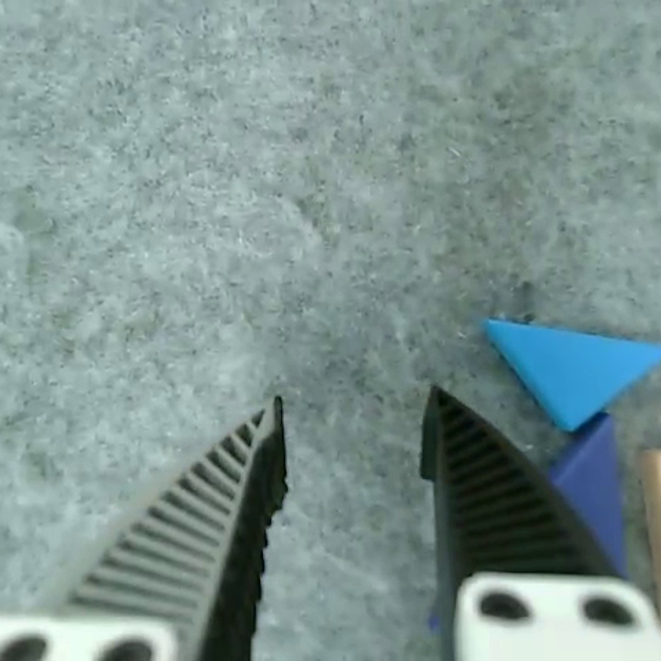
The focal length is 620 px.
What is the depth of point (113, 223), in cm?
16.1
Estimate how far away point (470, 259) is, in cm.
16.5
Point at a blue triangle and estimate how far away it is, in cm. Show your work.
Location: (572, 371)
Edge pixels: (563, 428), (578, 333)
Apparent size = sqrt((578 - 563)^2 + (428 - 333)^2) = 96 px
Actual size ≈ 2.4 cm
Distance from the camera = focal length * actual size / apparent size = 620 * 2.4 / 96 = 15.5 cm
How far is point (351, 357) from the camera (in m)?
0.16
